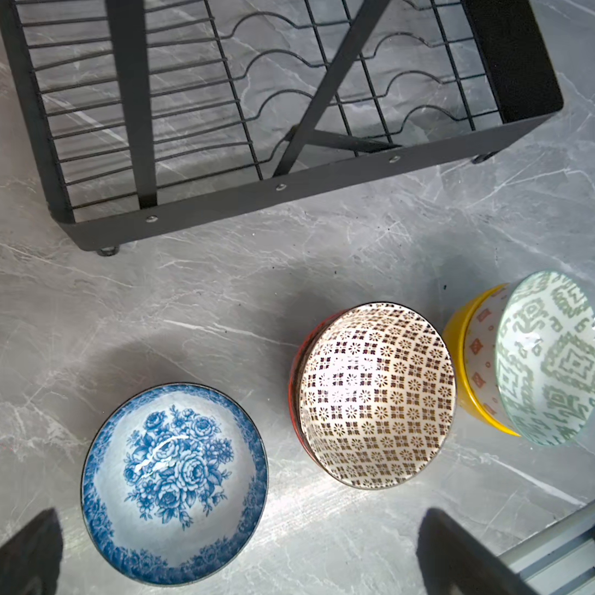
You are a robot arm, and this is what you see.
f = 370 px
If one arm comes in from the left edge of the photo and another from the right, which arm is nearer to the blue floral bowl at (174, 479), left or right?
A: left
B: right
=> A: left
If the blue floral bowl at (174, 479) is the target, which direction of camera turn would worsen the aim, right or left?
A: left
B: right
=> B: right
